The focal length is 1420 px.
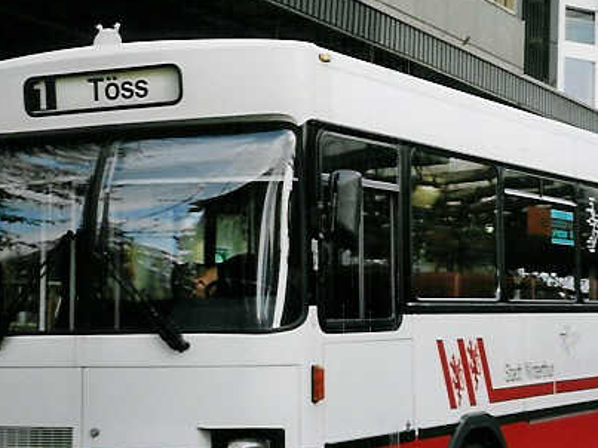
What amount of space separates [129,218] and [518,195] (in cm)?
327

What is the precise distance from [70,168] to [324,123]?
1.39 m

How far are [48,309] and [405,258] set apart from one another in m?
2.05

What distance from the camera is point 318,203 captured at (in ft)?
24.0

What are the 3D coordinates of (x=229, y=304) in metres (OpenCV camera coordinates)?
(-0.35, 0.41, 7.22)

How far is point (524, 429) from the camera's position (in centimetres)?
951

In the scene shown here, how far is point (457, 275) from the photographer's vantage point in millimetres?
8813

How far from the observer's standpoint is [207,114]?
7.37 m

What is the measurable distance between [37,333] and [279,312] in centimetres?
137

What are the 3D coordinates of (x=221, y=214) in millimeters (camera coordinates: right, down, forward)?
(-393, -50, 7264)

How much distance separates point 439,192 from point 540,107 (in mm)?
15473

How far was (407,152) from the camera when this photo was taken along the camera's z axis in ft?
27.3

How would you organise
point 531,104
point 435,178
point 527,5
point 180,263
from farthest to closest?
point 527,5 > point 531,104 > point 435,178 > point 180,263

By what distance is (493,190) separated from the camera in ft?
30.6

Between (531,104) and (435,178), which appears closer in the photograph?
(435,178)

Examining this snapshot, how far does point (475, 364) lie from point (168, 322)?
2.43 m

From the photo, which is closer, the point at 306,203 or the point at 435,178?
the point at 306,203

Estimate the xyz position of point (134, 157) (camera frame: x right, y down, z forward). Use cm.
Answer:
(-87, -35, 750)

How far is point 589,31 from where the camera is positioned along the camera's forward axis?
48904 mm

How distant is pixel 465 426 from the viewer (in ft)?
28.3

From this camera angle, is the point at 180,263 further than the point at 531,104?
No

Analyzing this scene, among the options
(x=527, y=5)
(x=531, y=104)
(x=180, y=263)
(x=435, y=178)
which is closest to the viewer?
(x=180, y=263)

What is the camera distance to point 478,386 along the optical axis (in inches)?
351
